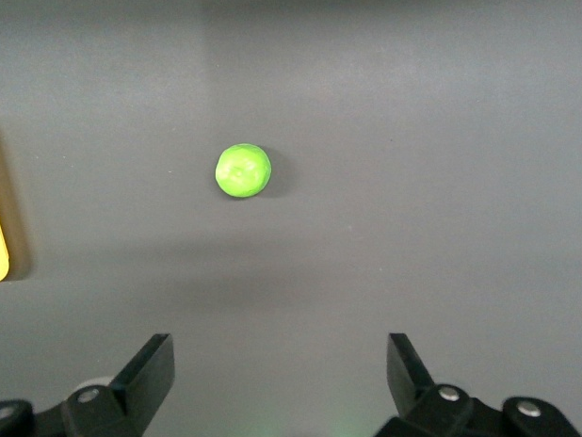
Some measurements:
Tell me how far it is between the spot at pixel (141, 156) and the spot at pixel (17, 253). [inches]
10.8 in
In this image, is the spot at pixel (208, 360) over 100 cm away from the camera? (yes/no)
No
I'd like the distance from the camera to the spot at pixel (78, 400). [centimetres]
10.4 cm
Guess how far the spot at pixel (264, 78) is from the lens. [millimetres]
524 mm
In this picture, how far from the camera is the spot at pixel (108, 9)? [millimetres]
510 mm
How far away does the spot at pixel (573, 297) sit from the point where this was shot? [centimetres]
58.8 cm
